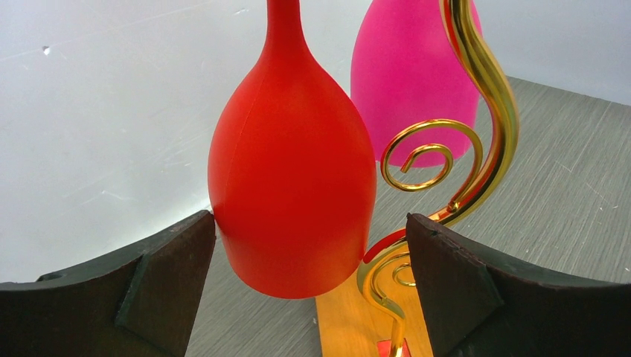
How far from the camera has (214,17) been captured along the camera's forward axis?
0.359 metres

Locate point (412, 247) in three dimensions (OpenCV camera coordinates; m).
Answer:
(0.042, 0.029, 0.140)

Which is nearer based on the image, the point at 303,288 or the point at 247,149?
the point at 247,149

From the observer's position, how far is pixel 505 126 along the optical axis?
109mm

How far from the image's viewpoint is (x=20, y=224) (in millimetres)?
310

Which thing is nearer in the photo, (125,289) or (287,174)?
(125,289)

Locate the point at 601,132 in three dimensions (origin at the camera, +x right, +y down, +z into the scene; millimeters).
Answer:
(452, -77, 502)

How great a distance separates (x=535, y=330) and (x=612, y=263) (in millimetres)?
389

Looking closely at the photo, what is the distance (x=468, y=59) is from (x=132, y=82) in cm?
33.6

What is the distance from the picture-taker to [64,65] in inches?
11.12

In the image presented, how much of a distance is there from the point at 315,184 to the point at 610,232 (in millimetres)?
426

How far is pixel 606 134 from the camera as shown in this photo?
49.7 cm

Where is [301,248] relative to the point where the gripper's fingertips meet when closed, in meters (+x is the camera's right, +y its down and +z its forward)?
(-0.003, 0.008, -0.024)

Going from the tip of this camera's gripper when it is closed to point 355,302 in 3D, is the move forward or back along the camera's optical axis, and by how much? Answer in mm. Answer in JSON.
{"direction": "forward", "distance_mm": 154}

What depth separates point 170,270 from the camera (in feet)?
0.340

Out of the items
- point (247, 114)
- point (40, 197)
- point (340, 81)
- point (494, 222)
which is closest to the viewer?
point (247, 114)

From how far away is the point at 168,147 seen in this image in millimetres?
385

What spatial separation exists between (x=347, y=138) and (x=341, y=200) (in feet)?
0.076

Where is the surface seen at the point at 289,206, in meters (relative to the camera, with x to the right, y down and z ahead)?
(-0.009, 0.009, 0.116)

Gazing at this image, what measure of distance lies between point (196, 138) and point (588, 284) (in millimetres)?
408

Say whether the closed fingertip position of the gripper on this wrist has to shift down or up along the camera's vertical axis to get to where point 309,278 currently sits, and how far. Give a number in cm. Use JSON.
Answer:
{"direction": "down", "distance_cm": 2.4}

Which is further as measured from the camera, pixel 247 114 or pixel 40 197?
pixel 40 197

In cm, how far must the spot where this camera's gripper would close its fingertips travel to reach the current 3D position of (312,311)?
20.6

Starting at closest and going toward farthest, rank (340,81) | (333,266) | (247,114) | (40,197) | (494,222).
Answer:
(247,114) < (333,266) < (40,197) < (494,222) < (340,81)

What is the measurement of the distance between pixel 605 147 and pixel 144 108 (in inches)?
24.84

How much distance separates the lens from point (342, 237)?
0.427ft

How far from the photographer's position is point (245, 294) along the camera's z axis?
341mm
